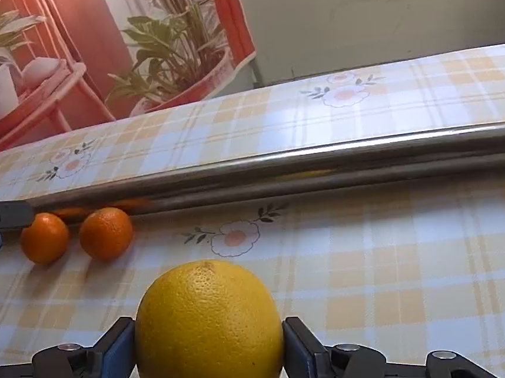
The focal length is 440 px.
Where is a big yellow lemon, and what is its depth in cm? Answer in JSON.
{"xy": [208, 327], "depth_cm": 10.7}
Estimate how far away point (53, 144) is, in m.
0.49
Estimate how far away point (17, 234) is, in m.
0.37
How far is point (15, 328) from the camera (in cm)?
28.4
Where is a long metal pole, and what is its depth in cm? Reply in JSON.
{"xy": [437, 162], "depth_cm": 22.7}
